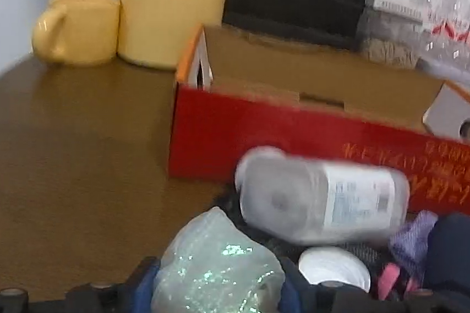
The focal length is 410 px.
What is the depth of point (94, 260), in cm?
21.1
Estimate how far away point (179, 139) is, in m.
0.275
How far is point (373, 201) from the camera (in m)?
0.211
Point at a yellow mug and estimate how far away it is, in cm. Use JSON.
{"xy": [78, 29], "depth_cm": 45.8}
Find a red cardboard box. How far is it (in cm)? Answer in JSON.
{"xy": [331, 139], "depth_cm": 26.9}
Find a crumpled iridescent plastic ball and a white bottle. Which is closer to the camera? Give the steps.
Crumpled iridescent plastic ball: pixel (218, 294), depth ≈ 13.0 cm
White bottle: pixel (326, 197), depth ≈ 19.4 cm
Comparison: 13.0 < 19.4
Closer: crumpled iridescent plastic ball
